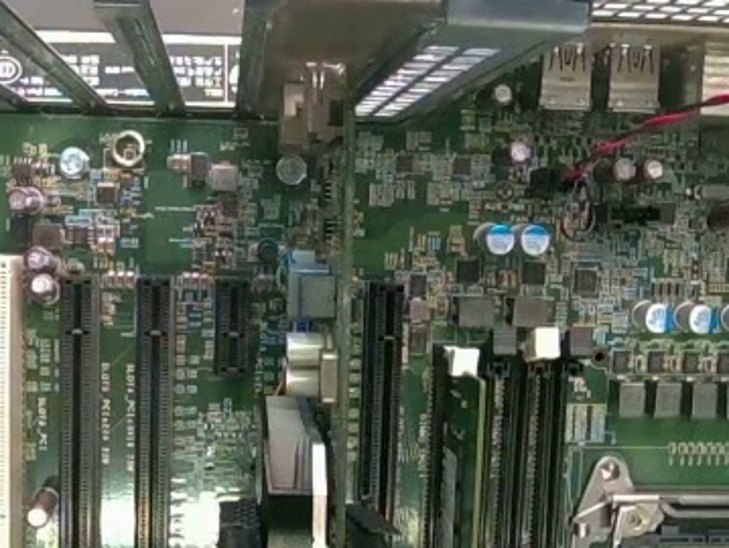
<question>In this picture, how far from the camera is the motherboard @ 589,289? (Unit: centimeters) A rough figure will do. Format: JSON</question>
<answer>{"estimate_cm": 23}</answer>
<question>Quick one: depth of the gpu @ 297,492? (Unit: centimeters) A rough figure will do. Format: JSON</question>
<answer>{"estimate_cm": 13}</answer>
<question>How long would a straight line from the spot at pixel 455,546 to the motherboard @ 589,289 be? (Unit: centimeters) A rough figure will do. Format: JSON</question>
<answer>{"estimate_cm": 8}</answer>
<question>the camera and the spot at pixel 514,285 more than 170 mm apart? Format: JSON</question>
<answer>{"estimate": true}</answer>
